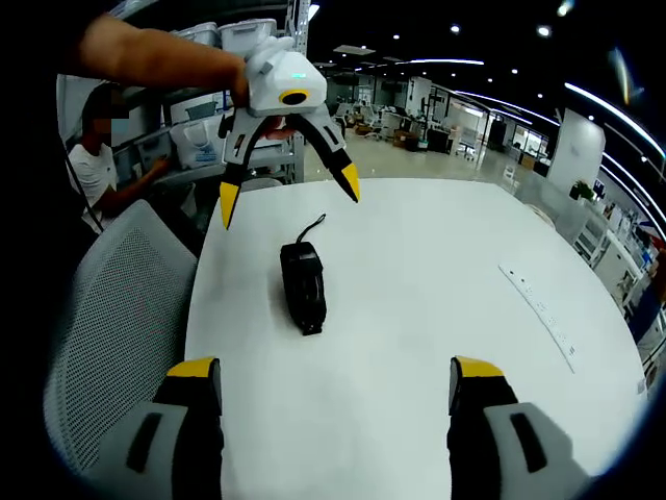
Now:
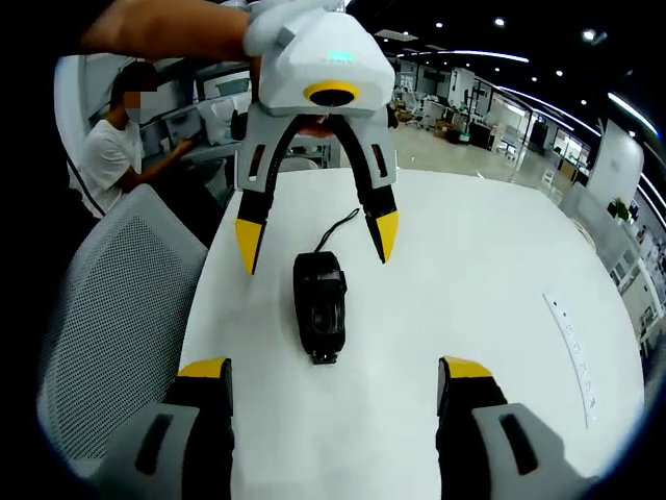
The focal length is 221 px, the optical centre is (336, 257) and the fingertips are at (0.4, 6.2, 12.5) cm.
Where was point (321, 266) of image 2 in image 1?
[301, 250]
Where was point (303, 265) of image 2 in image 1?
[287, 251]
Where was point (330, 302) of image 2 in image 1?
[311, 275]
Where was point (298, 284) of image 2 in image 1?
[285, 265]
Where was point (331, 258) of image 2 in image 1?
[309, 246]
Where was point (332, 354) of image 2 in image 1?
[318, 324]
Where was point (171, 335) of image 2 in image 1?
[173, 332]
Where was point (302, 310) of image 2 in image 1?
[291, 286]
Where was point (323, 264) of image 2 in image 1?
[303, 249]
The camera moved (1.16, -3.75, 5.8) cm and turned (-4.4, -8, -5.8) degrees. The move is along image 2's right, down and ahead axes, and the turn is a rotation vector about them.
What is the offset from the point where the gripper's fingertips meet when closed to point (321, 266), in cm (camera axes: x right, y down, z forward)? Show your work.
Same point in image 1: (301, 250)
Lens distortion: small
Without the rotation = (301, 250) rotated by (4.4, 8, 5.8) degrees = (334, 231)
Parallax in y = 231 - 266 = -35 px
Pixels from centre = 231 - 257 = -26 px
Depth = (focal length * move down - pixels from centre * move ahead) / parallax = (221 * (-3.75) - (-26) * 5.8) / (-35) = (-828.75 - (-150.8)) / (-35) = -677.95 / (-35) = 19.4 cm
Right of the camera = (x - centre x) * depth / focal length = (321 - 336) * 19.4 / 221 = -1.3 cm
Down from the camera = (y - centre y) * depth / focal length = (266 - 257) * 19.4 / 221 = 0.8 cm
Offset = (right, down, depth) - fingertips = (-1.3, 0.8, 19.4) - (0.4, 6.2, 12.5) = (-1.7, -5.4, 6.9) cm
Would the fingertips close on that exact spot? no
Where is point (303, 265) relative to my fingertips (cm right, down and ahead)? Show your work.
Same point in image 1: (287, 251)
Lens distortion: small
Without the rotation = (287, 251) rotated by (4.4, 8, 5.8) degrees = (320, 231)
Parallax in y = 231 - 265 = -34 px
Pixels from centre = 231 - 257 = -26 px
Depth = (focal length * move down - pixels from centre * move ahead) / parallax = (221 * (-3.75) - (-26) * 5.8) / (-34) = (-828.75 - (-150.8)) / (-34) = -677.95 / (-34) = 19.9 cm
Right of the camera = (x - centre x) * depth / focal length = (303 - 336) * 19.9 / 221 = -3.0 cm
Down from the camera = (y - centre y) * depth / focal length = (265 - 257) * 19.9 / 221 = 0.7 cm
Offset = (right, down, depth) - fingertips = (-3.0, 0.7, 19.9) - (0.4, 6.2, 12.5) = (-3.4, -5.5, 7.4) cm
Would the fingertips close on that exact spot? no
